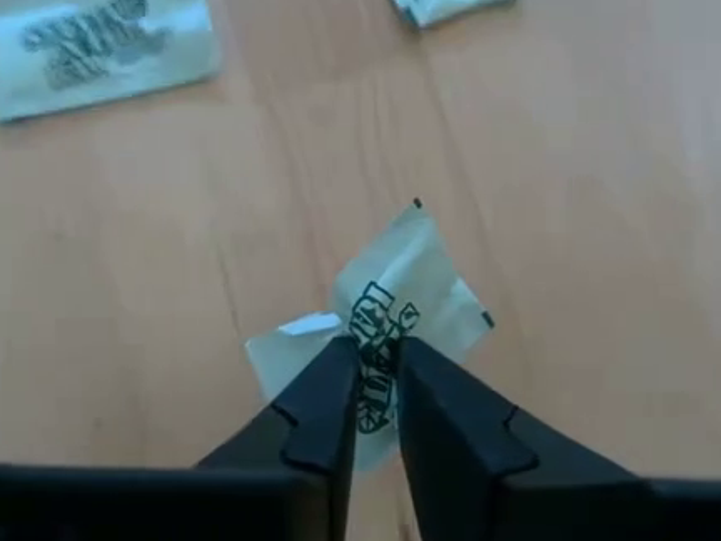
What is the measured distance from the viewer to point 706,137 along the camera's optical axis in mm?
149

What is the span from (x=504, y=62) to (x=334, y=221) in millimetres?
62

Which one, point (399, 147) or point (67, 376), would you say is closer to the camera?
point (67, 376)

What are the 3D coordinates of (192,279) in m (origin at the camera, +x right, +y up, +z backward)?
(-0.040, -0.002, -0.125)

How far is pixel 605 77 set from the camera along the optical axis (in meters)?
0.148

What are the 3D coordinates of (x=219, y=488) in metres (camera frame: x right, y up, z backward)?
(-0.009, -0.014, -0.034)

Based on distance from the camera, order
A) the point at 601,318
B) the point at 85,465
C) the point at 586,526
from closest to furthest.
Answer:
the point at 586,526 < the point at 85,465 < the point at 601,318

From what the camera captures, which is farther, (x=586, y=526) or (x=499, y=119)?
(x=499, y=119)

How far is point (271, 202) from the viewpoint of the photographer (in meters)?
0.131

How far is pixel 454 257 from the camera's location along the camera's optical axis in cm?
13.3

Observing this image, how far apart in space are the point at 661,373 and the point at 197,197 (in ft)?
0.390

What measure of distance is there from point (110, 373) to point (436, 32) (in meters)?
0.117

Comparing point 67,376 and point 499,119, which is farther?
point 499,119

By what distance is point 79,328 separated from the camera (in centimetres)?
12.0

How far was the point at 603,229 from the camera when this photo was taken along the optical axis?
0.461ft

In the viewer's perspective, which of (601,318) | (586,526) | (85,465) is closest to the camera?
(586,526)

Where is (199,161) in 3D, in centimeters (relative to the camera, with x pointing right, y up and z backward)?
(-4.0, 2.7, -13.0)

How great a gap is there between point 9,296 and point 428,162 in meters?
0.106

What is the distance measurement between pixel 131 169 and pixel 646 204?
0.129 meters

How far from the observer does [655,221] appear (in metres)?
0.143

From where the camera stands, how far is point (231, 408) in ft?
0.396

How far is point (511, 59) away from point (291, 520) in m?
0.138

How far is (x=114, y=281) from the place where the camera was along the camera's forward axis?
0.403 ft
